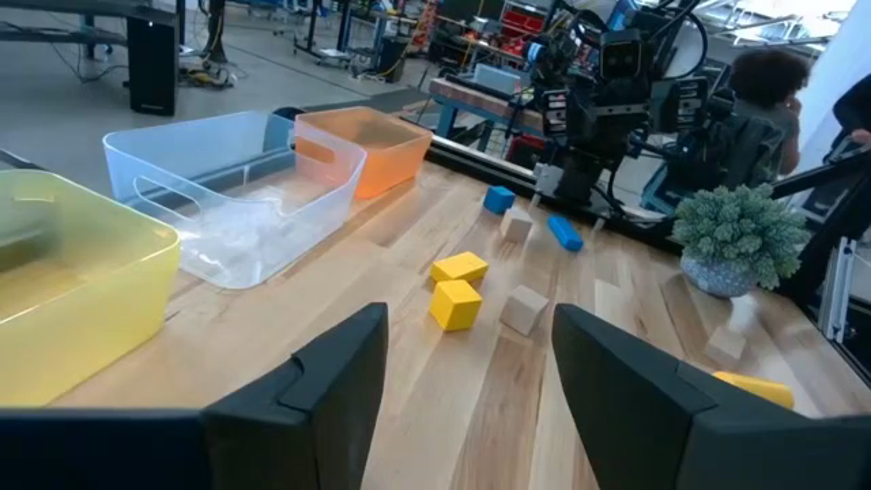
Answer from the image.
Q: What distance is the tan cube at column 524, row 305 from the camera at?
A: approximately 38.7 centimeters
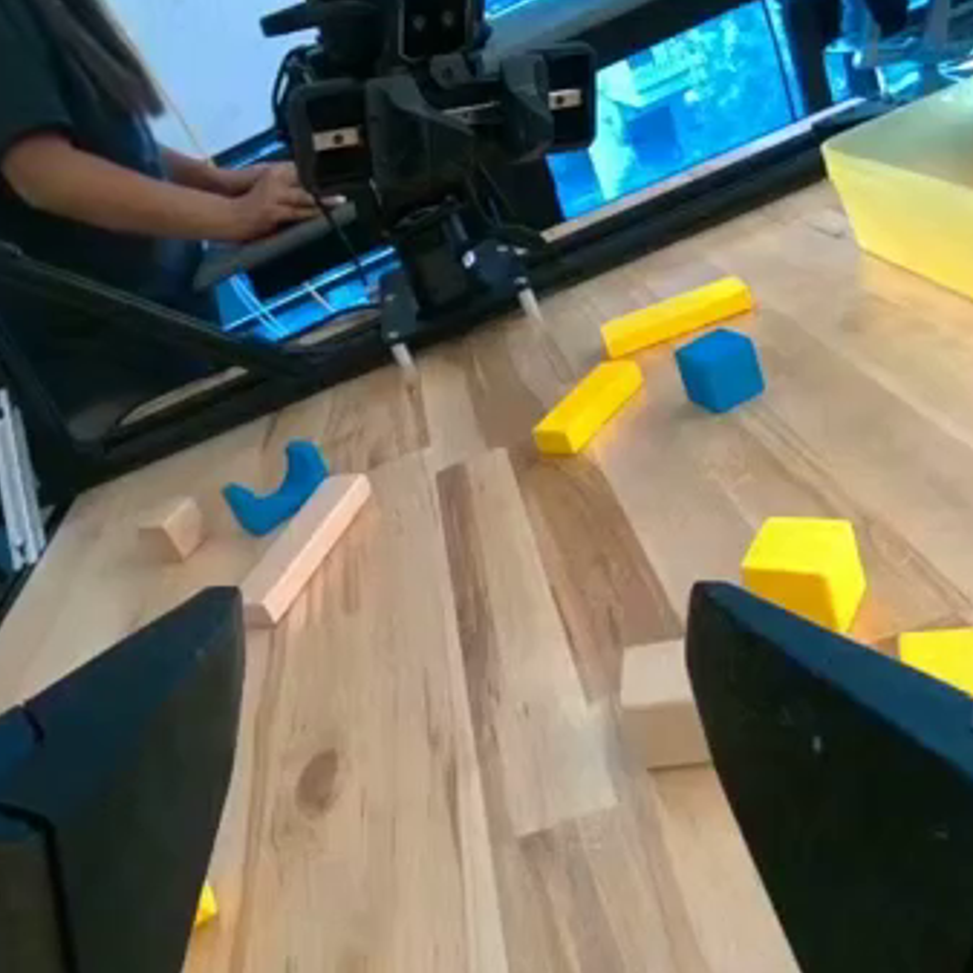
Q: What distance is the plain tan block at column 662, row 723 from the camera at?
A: approximately 29.5 centimeters
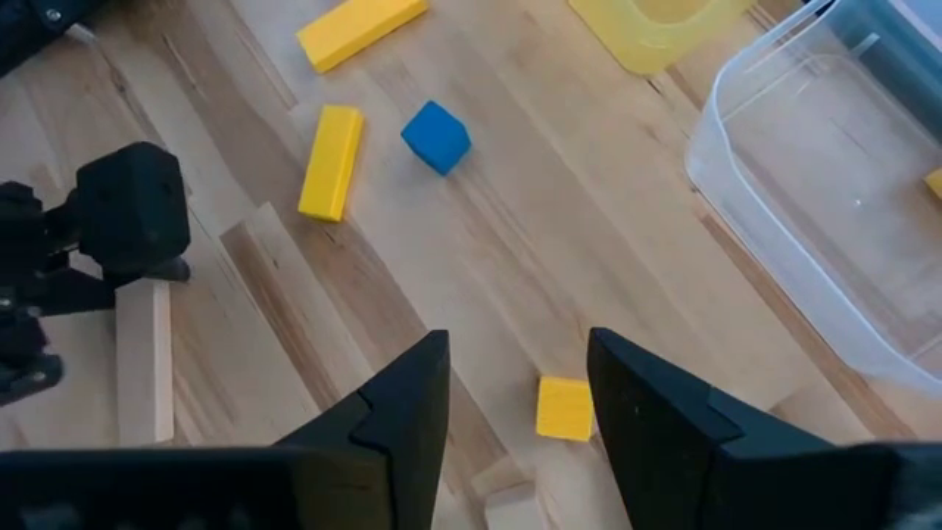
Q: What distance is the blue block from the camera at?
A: approximately 29.6 centimeters
